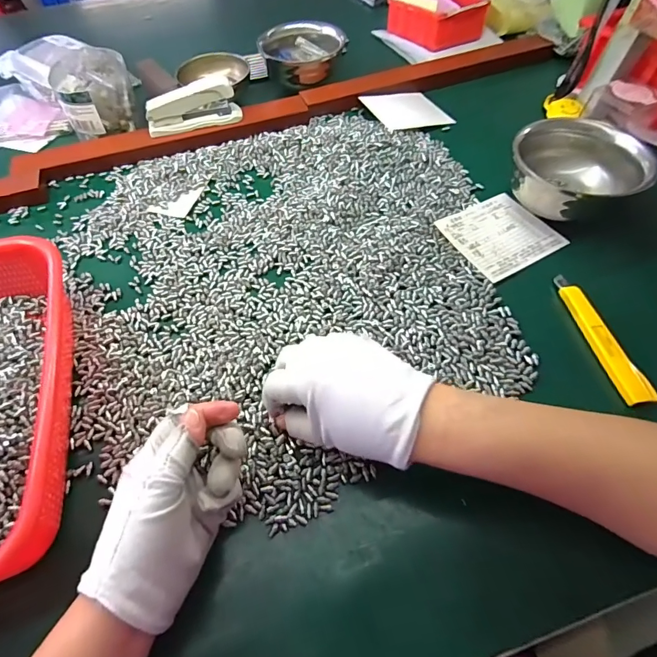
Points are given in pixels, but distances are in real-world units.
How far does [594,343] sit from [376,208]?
245 millimetres

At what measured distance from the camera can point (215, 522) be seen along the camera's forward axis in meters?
0.274

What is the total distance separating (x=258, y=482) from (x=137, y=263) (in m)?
0.265

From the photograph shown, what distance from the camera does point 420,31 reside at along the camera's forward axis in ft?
2.041

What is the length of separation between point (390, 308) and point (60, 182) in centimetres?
45.4

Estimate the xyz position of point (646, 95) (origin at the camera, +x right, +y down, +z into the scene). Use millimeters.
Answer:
(361, -271, 497)

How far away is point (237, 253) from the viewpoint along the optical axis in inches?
16.84

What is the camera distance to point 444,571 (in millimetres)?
305

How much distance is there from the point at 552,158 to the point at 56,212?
0.582 meters

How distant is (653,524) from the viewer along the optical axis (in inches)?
11.04

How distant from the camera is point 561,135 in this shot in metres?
0.451

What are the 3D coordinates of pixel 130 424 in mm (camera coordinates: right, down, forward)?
(-165, 78, 324)

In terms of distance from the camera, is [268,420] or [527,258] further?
[527,258]

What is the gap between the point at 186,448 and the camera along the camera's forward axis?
24.2cm

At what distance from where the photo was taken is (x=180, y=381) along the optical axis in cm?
34.1

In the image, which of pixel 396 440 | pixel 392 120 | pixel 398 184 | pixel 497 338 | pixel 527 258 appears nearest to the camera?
pixel 396 440

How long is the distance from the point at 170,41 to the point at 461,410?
1.510 meters

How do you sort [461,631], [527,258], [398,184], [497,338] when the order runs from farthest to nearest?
[398,184] → [527,258] → [497,338] → [461,631]

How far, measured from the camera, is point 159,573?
222mm

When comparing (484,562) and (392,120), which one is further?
(392,120)

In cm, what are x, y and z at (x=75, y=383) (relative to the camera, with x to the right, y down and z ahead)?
(-22.7, 4.9, 34.0)

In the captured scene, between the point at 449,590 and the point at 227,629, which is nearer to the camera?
the point at 227,629

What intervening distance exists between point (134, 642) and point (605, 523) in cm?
28.6
